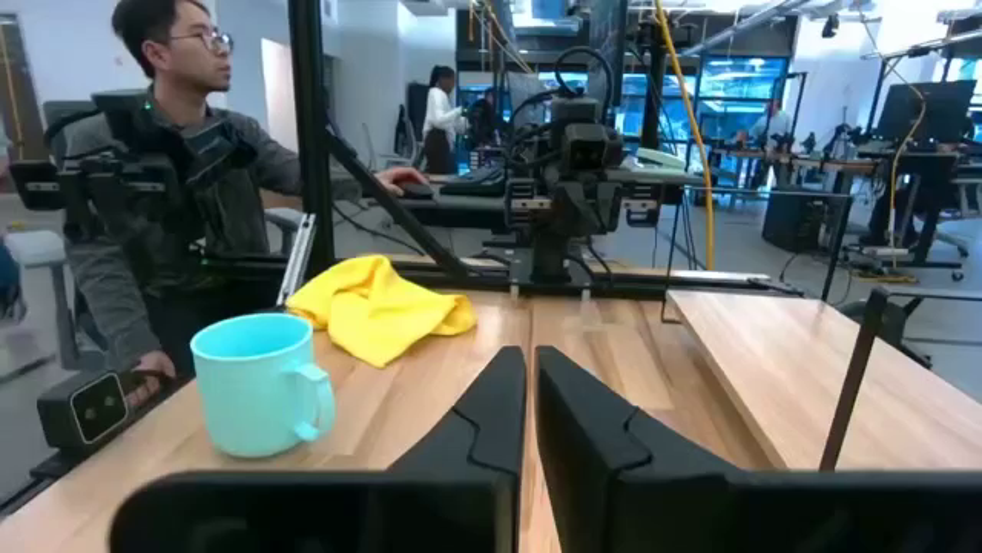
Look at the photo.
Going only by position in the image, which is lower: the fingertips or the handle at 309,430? The handle at 309,430.
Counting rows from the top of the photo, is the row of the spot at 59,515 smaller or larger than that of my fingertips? Larger.
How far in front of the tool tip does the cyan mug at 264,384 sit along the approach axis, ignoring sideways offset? 20.6 centimeters.
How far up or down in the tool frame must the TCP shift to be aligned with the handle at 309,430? 17.8 centimeters down.
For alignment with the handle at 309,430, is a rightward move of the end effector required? No.
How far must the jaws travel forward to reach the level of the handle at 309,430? 20.9 centimeters.
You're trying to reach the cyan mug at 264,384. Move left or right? Left.
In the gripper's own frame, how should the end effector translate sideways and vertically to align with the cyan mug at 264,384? 16.9 centimeters left, 13.7 centimeters down.
